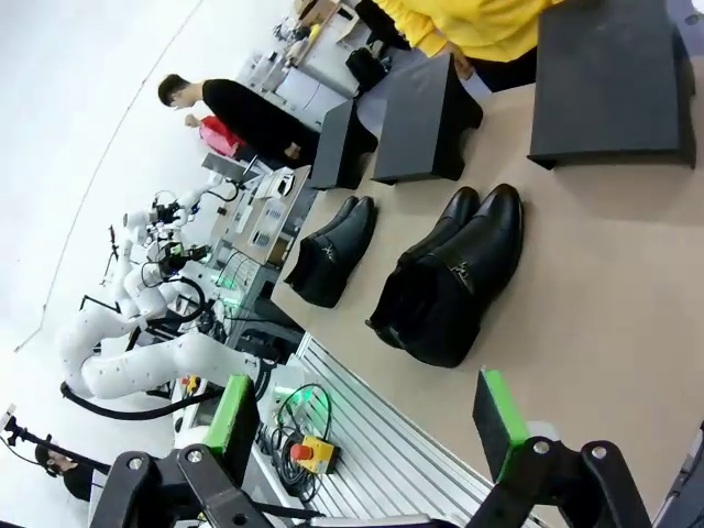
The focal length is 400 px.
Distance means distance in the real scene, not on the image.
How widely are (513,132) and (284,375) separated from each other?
86.9 centimetres

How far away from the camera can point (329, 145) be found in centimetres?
109.6

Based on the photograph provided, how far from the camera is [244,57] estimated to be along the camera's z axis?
441.9 cm

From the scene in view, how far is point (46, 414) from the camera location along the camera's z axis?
2.685 metres

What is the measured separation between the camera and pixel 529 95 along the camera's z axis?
59.5 cm

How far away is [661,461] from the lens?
0.820ft

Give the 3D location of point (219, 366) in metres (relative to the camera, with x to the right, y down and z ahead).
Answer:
(-0.350, 0.250, 0.987)

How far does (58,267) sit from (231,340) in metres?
4.057

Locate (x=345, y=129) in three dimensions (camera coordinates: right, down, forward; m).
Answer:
(-0.019, -0.376, 1.012)

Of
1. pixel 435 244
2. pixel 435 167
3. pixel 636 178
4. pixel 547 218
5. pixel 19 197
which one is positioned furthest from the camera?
pixel 19 197

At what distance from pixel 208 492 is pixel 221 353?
985 mm

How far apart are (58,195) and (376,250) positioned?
5161mm

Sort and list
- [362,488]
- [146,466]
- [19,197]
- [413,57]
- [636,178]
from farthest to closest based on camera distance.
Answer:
[19,197] > [413,57] > [362,488] > [636,178] > [146,466]

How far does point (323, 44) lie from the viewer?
352.6 cm

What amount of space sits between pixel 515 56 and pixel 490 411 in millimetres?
883

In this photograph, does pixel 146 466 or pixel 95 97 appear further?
pixel 95 97

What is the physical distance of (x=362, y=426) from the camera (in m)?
0.854

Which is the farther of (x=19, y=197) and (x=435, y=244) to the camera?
(x=19, y=197)

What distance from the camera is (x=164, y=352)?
0.918 meters

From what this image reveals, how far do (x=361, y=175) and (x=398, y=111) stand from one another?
0.294m

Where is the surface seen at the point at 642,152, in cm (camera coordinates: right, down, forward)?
(30.0, -12.3, 32.4)

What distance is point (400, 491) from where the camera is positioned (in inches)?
26.37
